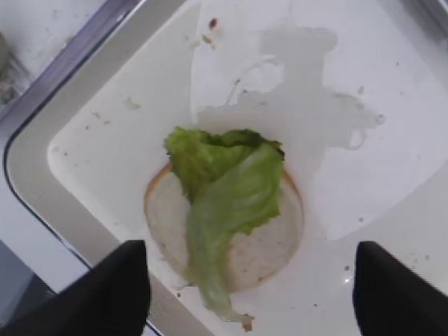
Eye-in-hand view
The Euclidean distance from the gripper fingertips to the crinkly green lettuce leaf located at (229, 196) is 76 millimetres.
The Euclidean distance from the gripper fingertips to the cream tray located at (82, 216) is 168 millimetres.
